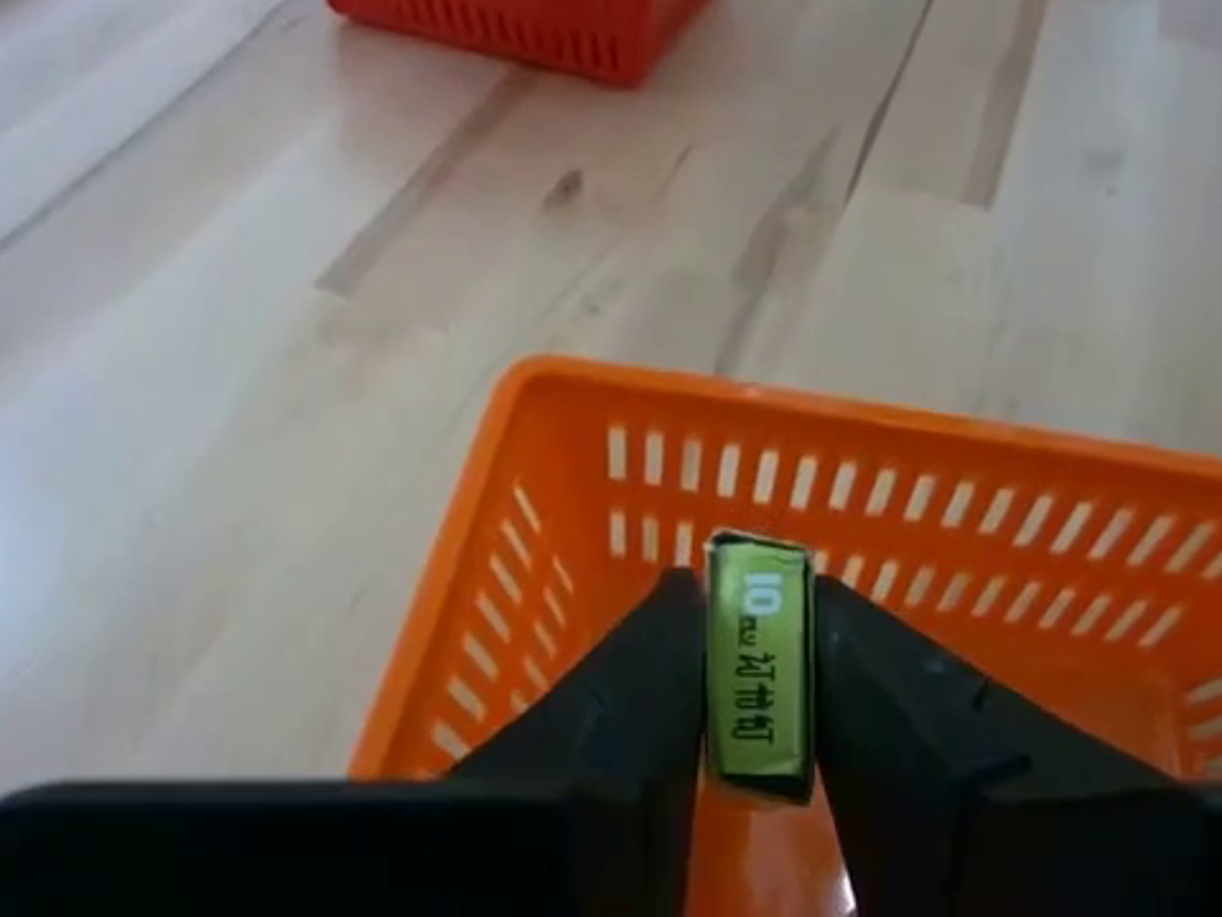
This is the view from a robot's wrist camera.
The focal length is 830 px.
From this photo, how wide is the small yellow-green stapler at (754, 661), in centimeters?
1.1 cm.
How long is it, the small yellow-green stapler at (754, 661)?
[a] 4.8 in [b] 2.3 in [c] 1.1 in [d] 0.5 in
c
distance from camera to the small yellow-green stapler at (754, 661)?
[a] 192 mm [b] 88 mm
b
